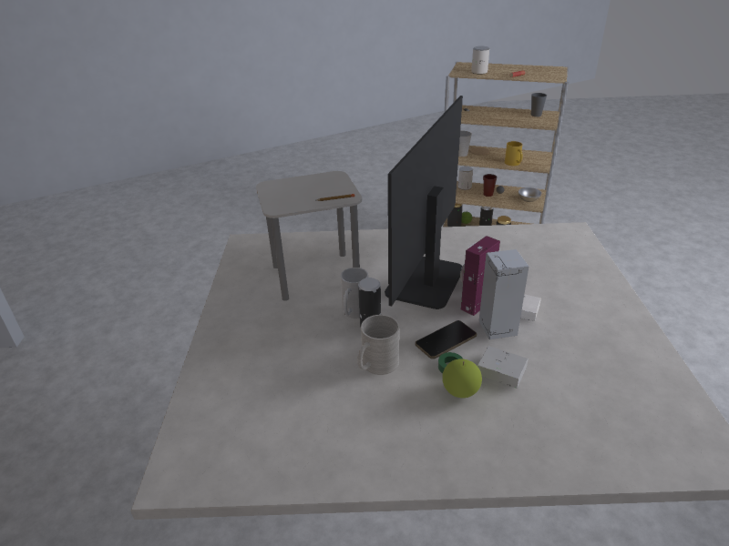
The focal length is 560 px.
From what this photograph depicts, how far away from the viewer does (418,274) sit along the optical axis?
156.0 centimetres

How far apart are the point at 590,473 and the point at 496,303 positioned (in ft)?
1.34

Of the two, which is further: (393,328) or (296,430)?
(393,328)

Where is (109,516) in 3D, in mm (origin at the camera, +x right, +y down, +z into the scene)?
(-892, 853, 1952)

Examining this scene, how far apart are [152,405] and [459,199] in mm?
1778

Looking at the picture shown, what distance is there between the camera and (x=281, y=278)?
145.3cm

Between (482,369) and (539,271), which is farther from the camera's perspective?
(539,271)

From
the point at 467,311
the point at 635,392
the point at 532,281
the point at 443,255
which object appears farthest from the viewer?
the point at 443,255

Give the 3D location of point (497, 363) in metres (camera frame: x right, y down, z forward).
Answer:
(0.293, 0.200, 1.232)

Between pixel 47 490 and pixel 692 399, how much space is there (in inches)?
83.26

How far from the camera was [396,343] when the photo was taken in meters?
1.23

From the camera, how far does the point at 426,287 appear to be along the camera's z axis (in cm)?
150.9

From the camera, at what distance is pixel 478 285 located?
1.37m

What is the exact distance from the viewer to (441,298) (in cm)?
146.7

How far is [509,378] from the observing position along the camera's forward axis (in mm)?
1202

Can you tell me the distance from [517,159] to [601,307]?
1450mm

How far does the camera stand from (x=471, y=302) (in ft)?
4.59
